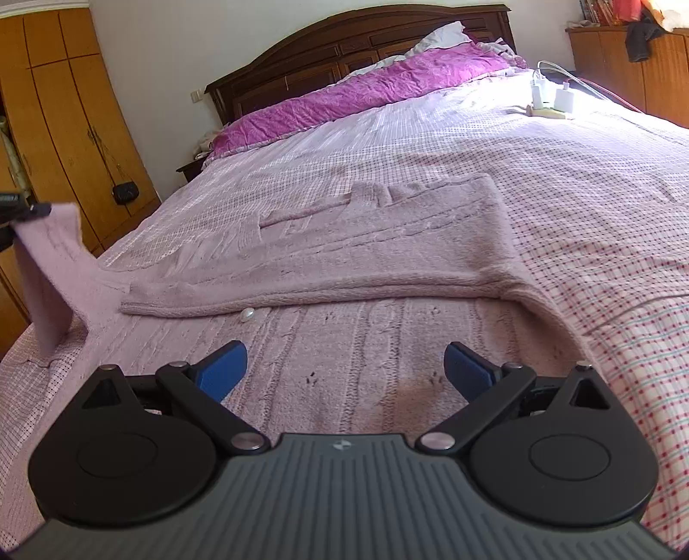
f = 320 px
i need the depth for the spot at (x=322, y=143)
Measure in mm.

908 mm

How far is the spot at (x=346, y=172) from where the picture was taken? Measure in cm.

51.5 cm

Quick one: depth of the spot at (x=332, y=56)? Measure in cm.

175.3 cm

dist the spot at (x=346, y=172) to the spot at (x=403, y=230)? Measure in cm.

25.7 cm

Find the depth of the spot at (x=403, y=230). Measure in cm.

29.5 cm

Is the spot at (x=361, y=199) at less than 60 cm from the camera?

Yes

